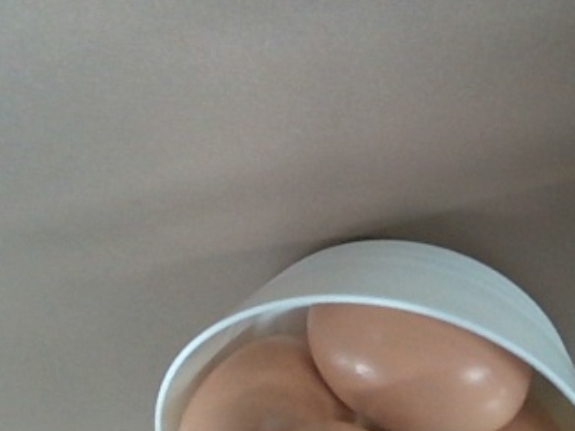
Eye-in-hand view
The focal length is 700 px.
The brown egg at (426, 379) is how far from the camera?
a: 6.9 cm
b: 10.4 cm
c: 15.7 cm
c
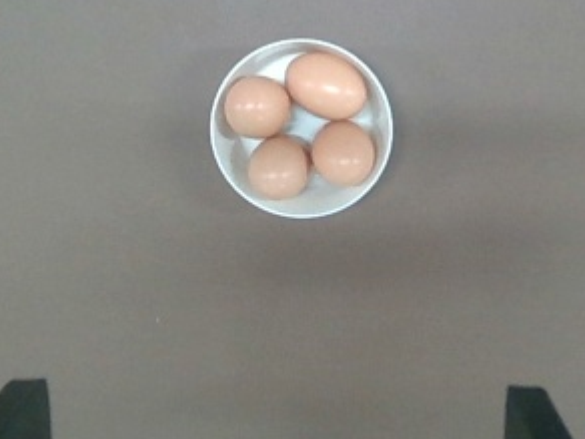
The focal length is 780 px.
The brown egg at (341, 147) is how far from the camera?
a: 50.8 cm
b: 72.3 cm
a
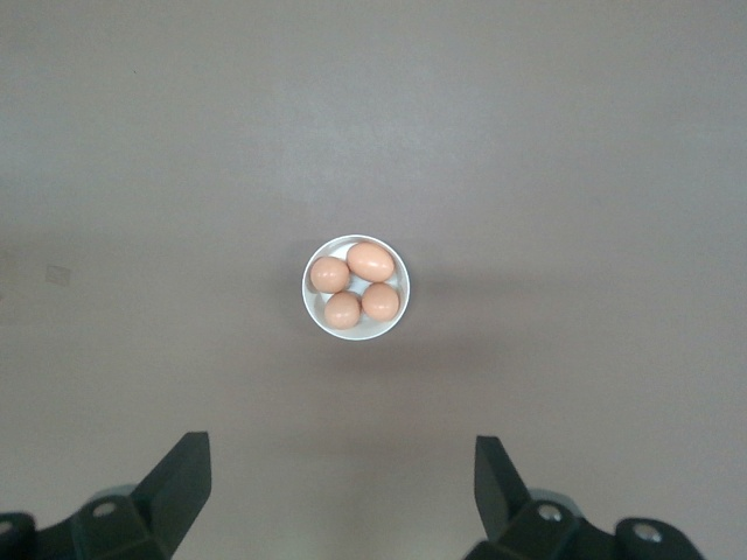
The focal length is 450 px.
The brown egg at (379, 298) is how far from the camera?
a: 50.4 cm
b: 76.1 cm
a
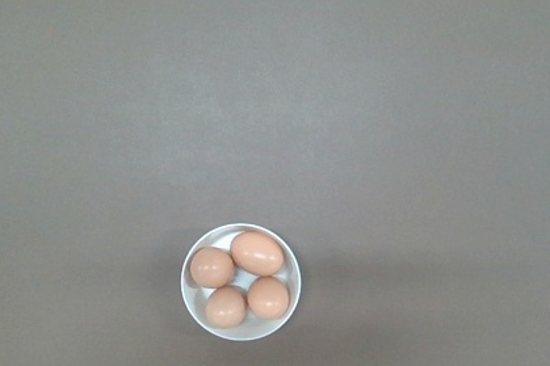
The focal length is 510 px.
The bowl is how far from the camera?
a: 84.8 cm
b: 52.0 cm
b
